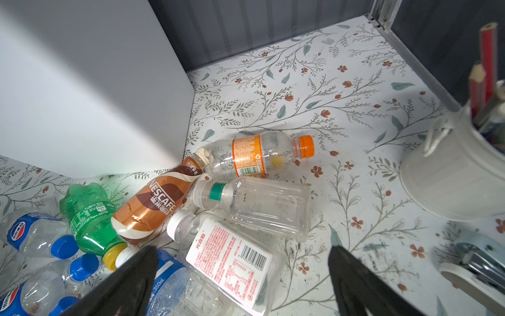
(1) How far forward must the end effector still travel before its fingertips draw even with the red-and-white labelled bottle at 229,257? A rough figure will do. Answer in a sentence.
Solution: The forward distance from the fingertips along the gripper's axis to the red-and-white labelled bottle at 229,257 is 0.07 m.
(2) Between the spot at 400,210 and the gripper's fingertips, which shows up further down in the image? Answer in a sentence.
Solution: The gripper's fingertips are further down in the image.
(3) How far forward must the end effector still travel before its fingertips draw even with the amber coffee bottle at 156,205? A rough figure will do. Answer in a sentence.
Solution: The forward distance from the fingertips along the gripper's axis to the amber coffee bottle at 156,205 is 0.13 m.
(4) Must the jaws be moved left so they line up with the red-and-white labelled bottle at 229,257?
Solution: yes
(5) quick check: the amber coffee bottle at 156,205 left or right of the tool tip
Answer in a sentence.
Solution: In this image, the amber coffee bottle at 156,205 sits on the gripper's left.
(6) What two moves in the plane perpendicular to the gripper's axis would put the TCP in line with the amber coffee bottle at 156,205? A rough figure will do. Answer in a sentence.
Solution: The alignment correction needed for the amber coffee bottle at 156,205 in the gripper's frame is 0.12 m to the left and 0.09 m down.
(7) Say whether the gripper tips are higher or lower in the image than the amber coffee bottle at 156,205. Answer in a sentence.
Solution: The gripper tips are lower in the image.
